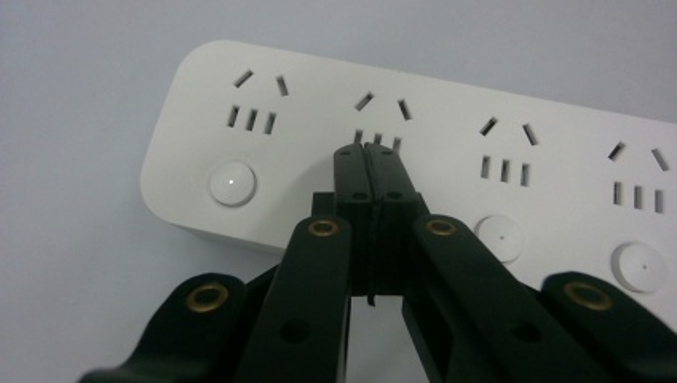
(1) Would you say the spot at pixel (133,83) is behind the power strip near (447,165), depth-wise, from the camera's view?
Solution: Yep.
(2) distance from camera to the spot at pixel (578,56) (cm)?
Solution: 15.6 cm.
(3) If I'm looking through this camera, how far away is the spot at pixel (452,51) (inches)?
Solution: 6.2 in.
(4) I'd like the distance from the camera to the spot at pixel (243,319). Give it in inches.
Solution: 2.5 in.
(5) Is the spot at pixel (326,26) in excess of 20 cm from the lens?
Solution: Nope.
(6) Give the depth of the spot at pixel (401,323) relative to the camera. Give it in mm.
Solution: 128 mm.
